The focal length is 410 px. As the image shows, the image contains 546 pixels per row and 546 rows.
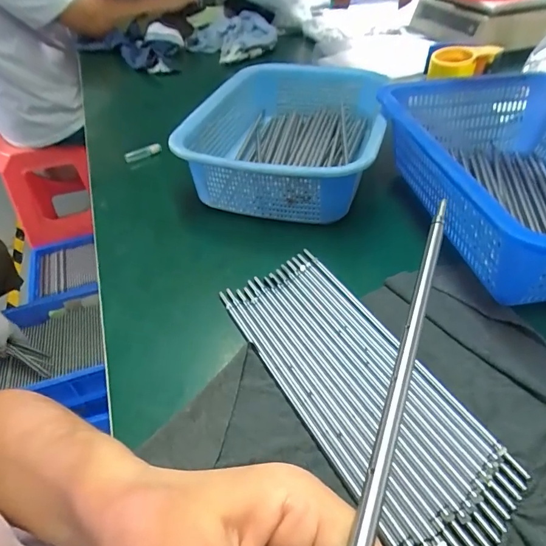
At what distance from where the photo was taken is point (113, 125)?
40.75 inches

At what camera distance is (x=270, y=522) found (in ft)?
0.457

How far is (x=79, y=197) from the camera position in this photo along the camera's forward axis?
1.484m

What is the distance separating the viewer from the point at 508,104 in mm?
561

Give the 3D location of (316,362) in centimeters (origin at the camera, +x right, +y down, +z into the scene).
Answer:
(3.8, 7.8, 36.0)

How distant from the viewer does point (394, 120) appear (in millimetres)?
494

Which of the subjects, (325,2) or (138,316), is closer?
(138,316)

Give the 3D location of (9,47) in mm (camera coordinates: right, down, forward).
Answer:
(-576, -494, 902)

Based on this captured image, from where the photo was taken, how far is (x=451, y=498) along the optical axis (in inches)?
10.60

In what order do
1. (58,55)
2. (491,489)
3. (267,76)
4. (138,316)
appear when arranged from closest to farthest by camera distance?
(491,489)
(138,316)
(267,76)
(58,55)

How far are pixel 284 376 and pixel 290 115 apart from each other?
1.646ft

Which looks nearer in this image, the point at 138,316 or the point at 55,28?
the point at 138,316

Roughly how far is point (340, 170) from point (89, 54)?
2.504 feet

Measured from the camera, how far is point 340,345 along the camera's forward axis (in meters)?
0.369

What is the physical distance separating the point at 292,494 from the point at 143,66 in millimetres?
877

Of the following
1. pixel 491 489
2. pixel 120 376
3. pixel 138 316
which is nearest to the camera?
pixel 491 489

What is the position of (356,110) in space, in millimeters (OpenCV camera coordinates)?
(132, -256, 652)

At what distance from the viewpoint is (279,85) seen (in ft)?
2.175

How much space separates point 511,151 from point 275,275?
413 mm

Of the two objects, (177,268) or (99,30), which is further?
(99,30)

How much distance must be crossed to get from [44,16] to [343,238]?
0.723m

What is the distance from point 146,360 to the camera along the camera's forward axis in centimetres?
36.8

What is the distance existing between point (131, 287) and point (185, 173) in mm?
150
